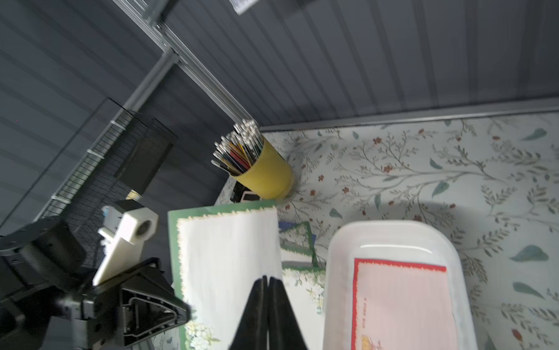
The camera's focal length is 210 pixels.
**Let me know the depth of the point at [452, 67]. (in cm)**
37.6 centimetres.

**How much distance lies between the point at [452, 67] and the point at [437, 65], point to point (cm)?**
2.3 centimetres.

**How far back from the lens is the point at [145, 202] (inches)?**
24.2 inches.

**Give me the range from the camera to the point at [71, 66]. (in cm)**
47.2 centimetres.

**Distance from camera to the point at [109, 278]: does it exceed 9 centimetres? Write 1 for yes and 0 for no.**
1

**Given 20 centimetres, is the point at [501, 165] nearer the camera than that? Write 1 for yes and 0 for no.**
0

